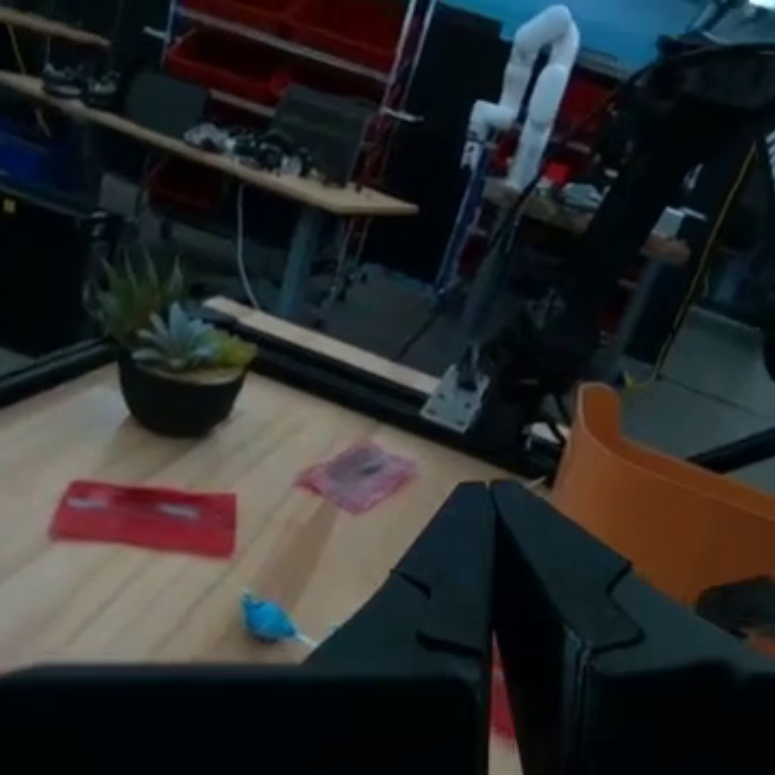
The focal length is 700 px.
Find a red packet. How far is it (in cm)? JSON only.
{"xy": [149, 517], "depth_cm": 46.0}
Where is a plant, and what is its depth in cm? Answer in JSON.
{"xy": [184, 345], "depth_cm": 52.1}
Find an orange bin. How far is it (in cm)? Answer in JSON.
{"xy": [705, 530], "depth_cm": 48.1}
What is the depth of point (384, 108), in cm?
315.9
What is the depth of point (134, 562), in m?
0.420
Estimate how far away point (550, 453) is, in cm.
71.1
